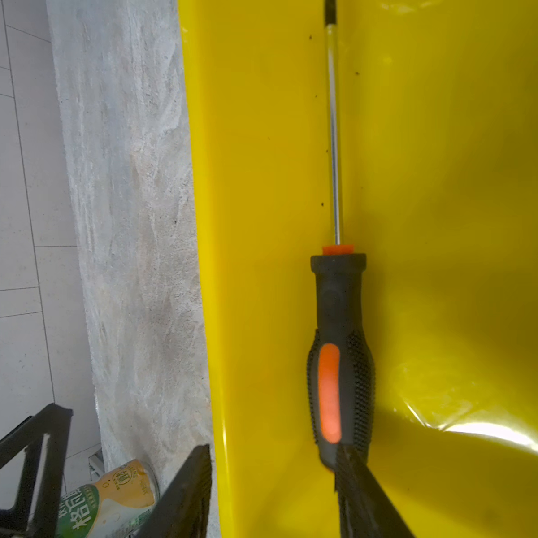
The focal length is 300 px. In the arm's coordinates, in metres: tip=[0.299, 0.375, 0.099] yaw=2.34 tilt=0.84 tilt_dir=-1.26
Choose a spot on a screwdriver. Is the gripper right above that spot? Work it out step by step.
Screwdriver: pixel (340, 354)
Where the gripper would land: (342, 404)
Gap right in the picture: about -0.002 m
Gap up in the picture: about 0.019 m
Picture right, in the arm's axes = (cos(yaw), sin(yaw)) = (cos(2.34), sin(2.34)) = (-0.696, 0.718)
Picture up, in the arm's axes = (-sin(yaw), cos(yaw)) = (-0.718, -0.696)
Move = gap right * picture right + gap up * picture up = -0.002 * (-0.696, 0.718) + 0.019 * (-0.718, -0.696) = (-0.012, -0.015) m
Target = tip + move = (0.299, 0.375) + (-0.012, -0.015) = (0.287, 0.360) m
Length of the move = sqrt((-0.012)^2 + (-0.015)^2) = 0.019 m
Lined up (within 0.02 m)? 0.019 < 0.02, so yes
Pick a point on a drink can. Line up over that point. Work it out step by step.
Drink can: pixel (109, 498)
Where the gripper would land: (342, 404)
Gap right in the picture: about -0.275 m
Gap up in the picture: about -0.197 m
Picture right, in the arm's axes = (cos(yaw), sin(yaw)) = (cos(2.34), sin(2.34)) = (-0.696, 0.718)
Picture up, in the arm's axes = (-sin(yaw), cos(yaw)) = (-0.718, -0.696)
Move = gap right * picture right + gap up * picture up = -0.275 * (-0.696, 0.718) + (-0.197) * (-0.718, -0.696) = (0.333, -0.060) m
Target = tip + move = (0.299, 0.375) + (0.333, -0.060) = (0.632, 0.315) m
Length of the move = sqrt(0.333^2 + (-0.060)^2) = 0.338 m
Lined up already (within 0.02 m)? 0.338 >= 0.02, so no
